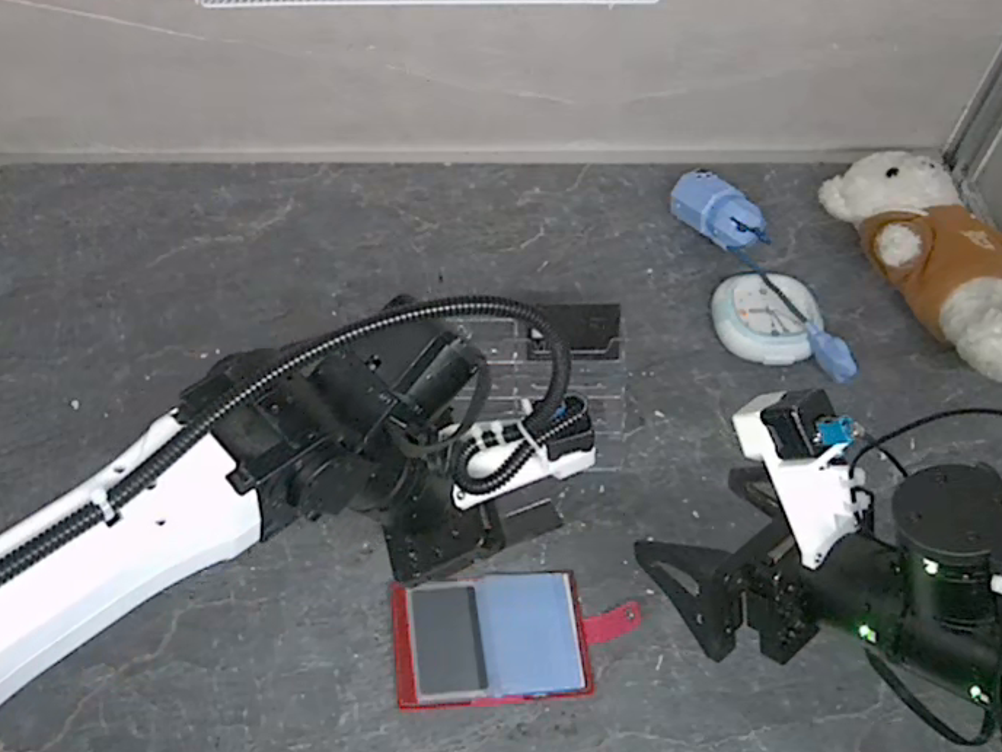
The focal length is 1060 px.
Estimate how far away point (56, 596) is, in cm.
44.7
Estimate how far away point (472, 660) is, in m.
0.867
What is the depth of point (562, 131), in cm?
124.6
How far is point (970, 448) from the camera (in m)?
1.001
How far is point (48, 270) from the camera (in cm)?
113.6
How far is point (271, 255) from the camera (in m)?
1.147
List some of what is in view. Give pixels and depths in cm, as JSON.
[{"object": "blue plastic bottle", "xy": [708, 201], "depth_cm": 111.5}]
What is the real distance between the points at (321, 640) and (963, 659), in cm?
51.2
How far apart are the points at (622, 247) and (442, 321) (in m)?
0.637
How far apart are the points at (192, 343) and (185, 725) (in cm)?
36.7
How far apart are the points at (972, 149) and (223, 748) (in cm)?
103.8
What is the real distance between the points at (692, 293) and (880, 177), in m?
0.236
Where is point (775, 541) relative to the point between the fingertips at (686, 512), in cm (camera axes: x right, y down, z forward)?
2.6, -0.6, -9.1
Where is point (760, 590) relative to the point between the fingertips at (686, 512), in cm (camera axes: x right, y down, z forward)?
1.5, 1.9, -10.1
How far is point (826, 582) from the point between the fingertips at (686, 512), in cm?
11.5
